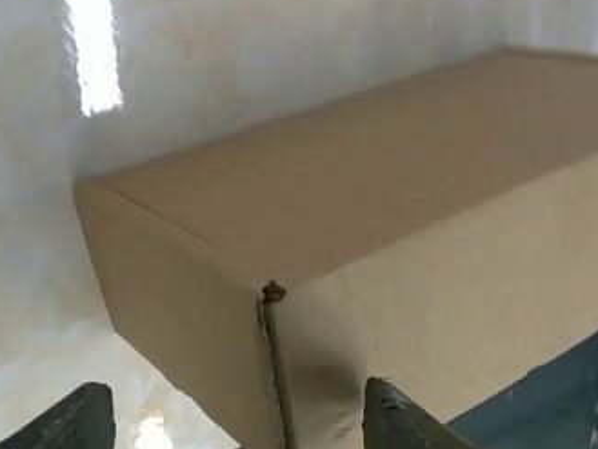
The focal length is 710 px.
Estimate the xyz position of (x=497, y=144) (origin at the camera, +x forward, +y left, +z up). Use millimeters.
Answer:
(196, -52, 20)

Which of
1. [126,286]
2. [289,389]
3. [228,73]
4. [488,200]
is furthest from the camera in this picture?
[228,73]

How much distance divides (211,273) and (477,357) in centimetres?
7.0

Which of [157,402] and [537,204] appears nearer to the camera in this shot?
[537,204]

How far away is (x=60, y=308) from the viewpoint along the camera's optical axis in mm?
204

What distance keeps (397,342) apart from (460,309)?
0.064 ft

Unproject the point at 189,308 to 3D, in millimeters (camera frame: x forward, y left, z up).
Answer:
(159, 25, -19)

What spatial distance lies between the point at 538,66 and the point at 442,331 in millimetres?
137

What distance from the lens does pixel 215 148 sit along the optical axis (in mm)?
214

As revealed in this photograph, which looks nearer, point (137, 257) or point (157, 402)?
point (137, 257)

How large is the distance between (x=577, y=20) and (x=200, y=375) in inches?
9.37

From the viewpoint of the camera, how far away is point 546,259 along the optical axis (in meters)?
0.181

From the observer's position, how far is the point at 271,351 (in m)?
0.135

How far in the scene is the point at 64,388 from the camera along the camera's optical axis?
211 mm

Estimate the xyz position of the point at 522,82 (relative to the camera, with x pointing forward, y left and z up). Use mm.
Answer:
(246, -72, 45)

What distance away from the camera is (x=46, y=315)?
20.2 cm

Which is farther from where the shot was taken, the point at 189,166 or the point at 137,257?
the point at 189,166

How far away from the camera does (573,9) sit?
0.315 m

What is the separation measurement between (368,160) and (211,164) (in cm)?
4.3

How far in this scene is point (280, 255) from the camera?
0.146m

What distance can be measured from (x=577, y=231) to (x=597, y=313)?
30 millimetres

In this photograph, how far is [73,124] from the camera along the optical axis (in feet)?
0.636

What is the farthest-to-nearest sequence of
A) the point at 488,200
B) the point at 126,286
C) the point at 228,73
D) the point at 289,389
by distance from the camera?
the point at 228,73 > the point at 126,286 > the point at 488,200 > the point at 289,389
